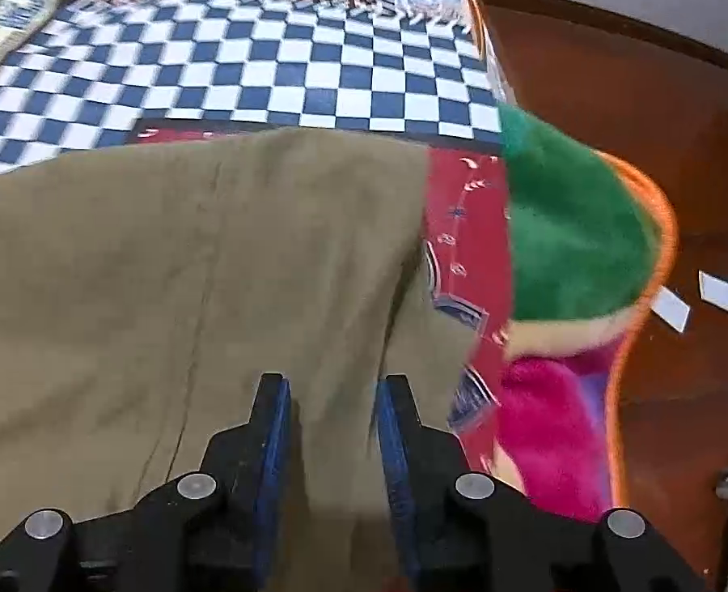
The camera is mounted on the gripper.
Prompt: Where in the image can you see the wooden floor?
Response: (667, 124)

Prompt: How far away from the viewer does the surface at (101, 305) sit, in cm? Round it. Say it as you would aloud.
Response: thirteen centimetres

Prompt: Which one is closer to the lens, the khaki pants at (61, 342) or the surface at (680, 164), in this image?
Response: the khaki pants at (61, 342)

